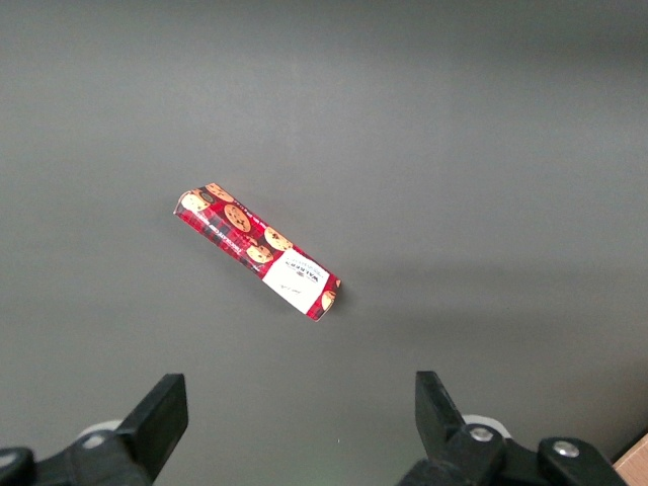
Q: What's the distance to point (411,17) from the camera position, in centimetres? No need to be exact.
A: 50
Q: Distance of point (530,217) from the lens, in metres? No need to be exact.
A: 0.56
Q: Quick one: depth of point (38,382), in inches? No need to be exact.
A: 24
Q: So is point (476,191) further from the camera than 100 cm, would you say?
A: No.
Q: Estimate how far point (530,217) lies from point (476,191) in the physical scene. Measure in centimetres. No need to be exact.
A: 9
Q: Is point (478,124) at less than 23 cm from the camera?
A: No.
